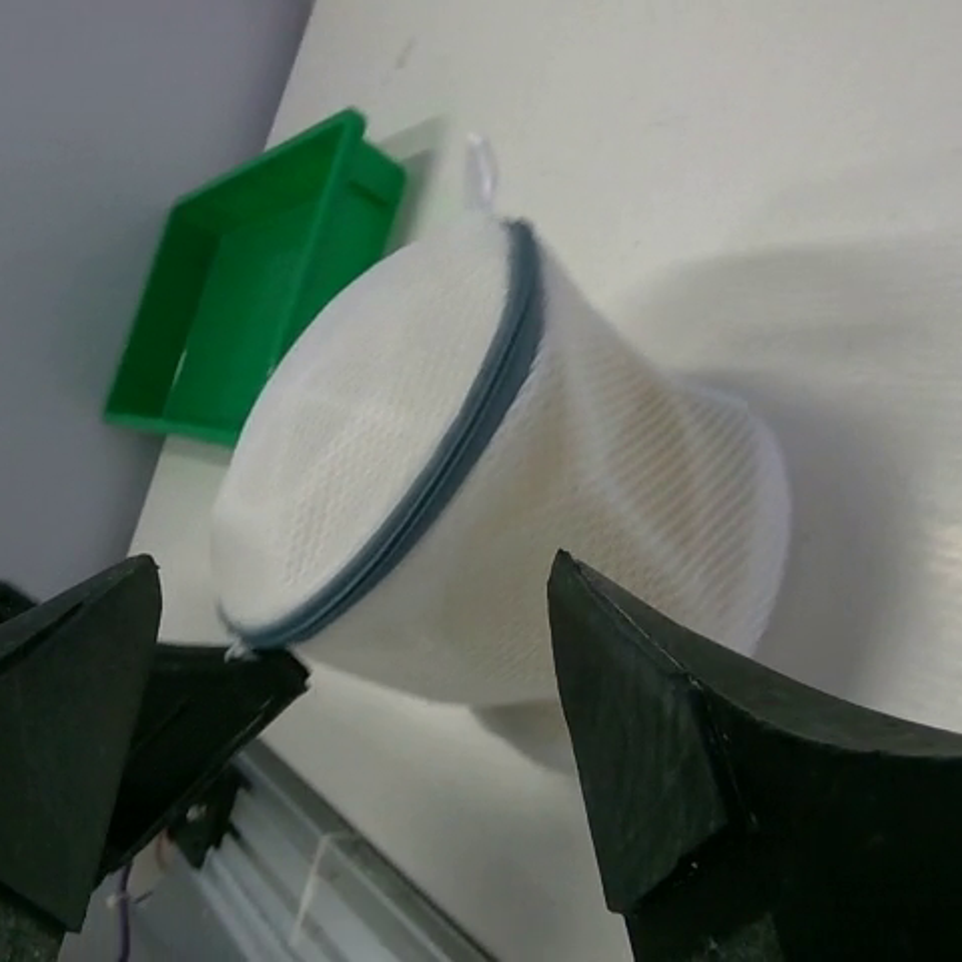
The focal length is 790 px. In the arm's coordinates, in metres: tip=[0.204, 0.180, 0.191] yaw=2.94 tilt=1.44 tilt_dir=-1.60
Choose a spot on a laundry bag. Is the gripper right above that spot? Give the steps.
Laundry bag: pixel (457, 425)
Spot straight below the gripper: (833, 698)
Offset right in the image ~ -0.009 m
Offset up in the image ~ 0.051 m
Image right, in the arm's axes = (cos(yaw), sin(yaw)) = (cos(2.94), sin(2.94)) = (-0.980, 0.200)
Image up, in the arm's axes = (-sin(yaw), cos(yaw)) = (-0.200, -0.980)
Move = offset right * image right + offset up * image up = -0.009 * (-0.980, 0.200) + 0.051 * (-0.200, -0.980) = (-0.001, -0.052) m
New position = tip + move = (0.204, 0.180) + (-0.001, -0.052) = (0.203, 0.128) m
Length of the move = sqrt((-0.001)**2 + (-0.052)**2) = 0.052 m
Lined up (within 0.02 m)? 0.052 >= 0.02, so no
